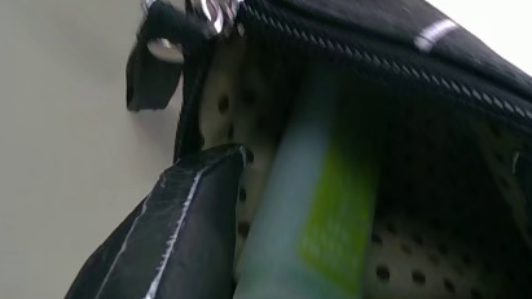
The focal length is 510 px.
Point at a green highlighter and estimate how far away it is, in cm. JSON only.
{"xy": [304, 251], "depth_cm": 8.9}
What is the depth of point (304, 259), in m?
0.089
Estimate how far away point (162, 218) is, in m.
0.068
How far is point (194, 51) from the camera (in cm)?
8.9
